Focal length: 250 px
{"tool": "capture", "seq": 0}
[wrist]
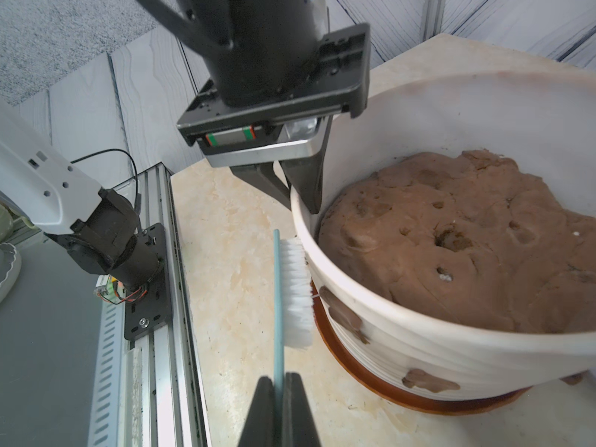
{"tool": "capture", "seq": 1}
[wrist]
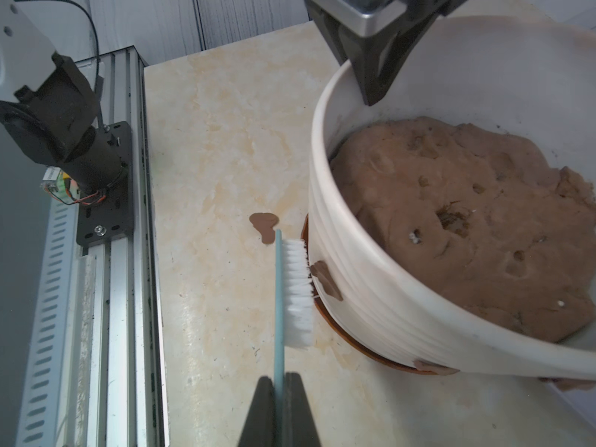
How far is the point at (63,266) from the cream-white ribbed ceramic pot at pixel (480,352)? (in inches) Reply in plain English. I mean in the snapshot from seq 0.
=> 24.5 inches or so.
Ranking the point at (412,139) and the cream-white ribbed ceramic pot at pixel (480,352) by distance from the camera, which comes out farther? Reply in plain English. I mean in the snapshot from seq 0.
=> The point at (412,139) is the farther one.
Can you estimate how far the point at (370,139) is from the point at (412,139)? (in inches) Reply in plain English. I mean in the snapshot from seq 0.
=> About 1.5 inches apart.
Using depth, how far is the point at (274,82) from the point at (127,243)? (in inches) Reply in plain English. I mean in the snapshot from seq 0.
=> About 12.5 inches apart.
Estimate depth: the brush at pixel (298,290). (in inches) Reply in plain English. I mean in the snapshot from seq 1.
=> About 4.5 inches.
